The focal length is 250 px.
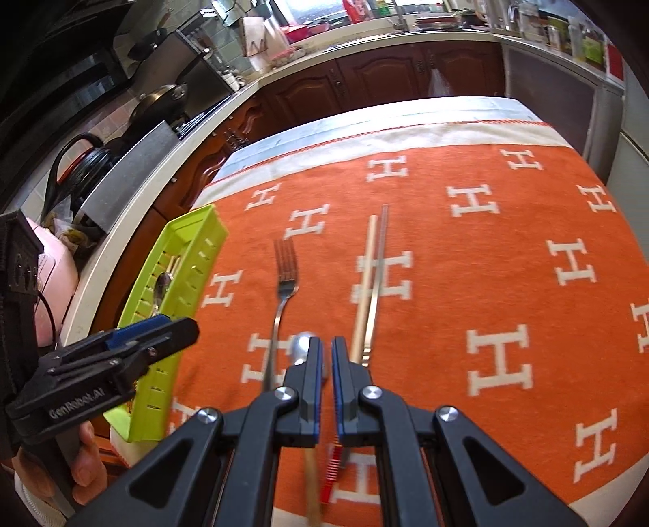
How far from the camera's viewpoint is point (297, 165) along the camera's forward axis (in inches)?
13.39

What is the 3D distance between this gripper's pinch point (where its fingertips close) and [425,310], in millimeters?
79

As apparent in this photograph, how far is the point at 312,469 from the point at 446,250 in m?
0.190

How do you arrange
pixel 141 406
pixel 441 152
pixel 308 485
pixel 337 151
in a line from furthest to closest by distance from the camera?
pixel 337 151, pixel 441 152, pixel 141 406, pixel 308 485

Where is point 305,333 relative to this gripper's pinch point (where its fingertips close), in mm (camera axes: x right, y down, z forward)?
(-16, 4, 53)

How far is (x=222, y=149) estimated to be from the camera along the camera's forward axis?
63.5 cm

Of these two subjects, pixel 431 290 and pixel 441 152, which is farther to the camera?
pixel 441 152

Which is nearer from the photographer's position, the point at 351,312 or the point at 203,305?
the point at 351,312

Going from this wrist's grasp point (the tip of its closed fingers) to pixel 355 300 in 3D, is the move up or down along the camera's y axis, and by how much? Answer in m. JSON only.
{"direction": "up", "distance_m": 0.020}

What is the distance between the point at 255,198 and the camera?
0.334 metres

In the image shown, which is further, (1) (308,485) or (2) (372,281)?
(2) (372,281)

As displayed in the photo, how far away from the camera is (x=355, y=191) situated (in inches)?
10.19

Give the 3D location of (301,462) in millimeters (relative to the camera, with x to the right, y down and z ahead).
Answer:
(-16, 125, 135)

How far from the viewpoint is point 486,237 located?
17.2cm

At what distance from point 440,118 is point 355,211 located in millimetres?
241

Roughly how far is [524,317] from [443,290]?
6.6 centimetres

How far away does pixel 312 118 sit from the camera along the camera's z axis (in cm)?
95.6

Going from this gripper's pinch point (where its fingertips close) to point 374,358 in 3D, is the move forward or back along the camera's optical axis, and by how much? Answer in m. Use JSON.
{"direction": "forward", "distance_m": 0.031}

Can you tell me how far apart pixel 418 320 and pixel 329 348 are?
0.067 metres

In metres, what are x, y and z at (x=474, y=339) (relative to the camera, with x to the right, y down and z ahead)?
(0.098, 0.040, 0.139)

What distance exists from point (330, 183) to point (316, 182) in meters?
0.023

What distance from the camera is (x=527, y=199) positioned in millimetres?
172

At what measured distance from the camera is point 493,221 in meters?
0.177

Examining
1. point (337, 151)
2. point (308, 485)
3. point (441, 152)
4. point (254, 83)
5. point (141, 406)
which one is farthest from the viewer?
point (254, 83)

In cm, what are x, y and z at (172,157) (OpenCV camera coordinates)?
(-35.3, -28.3, 44.5)

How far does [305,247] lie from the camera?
0.241m

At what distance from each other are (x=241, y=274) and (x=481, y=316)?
22.8 centimetres
